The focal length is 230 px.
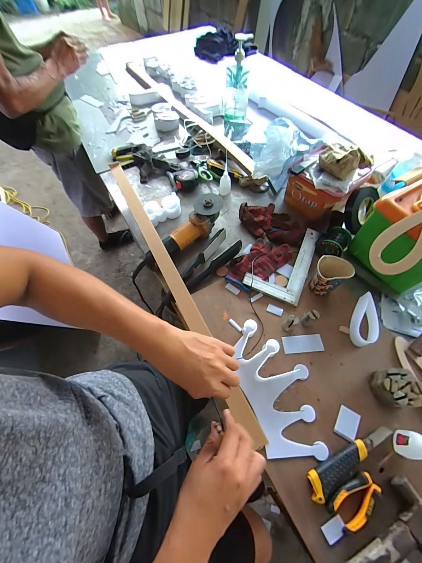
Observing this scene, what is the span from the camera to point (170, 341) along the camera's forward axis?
0.331 m

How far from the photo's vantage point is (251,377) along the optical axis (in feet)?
1.646

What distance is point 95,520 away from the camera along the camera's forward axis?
0.879 feet

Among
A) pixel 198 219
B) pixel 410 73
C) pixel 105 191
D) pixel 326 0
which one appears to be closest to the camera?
pixel 198 219

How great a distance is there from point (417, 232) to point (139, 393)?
2.190ft

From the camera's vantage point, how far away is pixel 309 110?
128.9cm

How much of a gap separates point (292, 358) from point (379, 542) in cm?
30.2

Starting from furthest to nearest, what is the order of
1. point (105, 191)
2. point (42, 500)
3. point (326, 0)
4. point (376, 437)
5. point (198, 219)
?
1. point (326, 0)
2. point (105, 191)
3. point (198, 219)
4. point (376, 437)
5. point (42, 500)

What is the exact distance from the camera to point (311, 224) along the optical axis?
0.716 m

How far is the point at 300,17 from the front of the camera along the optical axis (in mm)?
1711

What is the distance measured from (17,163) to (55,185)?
0.496 meters

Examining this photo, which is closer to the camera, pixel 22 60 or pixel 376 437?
pixel 376 437

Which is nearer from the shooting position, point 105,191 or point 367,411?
point 367,411

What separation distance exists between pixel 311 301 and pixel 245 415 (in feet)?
1.040

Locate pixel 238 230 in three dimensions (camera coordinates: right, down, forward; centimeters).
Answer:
(8.8, -16.3, 73.3)

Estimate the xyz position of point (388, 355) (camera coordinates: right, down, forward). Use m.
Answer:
(0.407, 0.171, 0.523)

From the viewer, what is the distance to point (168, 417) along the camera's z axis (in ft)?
1.519

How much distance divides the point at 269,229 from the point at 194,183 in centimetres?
32.1

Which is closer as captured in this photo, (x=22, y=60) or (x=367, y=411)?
(x=367, y=411)

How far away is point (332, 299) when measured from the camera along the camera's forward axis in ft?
1.964

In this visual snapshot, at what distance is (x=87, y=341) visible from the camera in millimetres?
1270

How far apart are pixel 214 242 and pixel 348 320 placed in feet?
1.313

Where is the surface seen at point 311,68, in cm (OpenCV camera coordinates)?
(79.7, -169.7, 181.3)
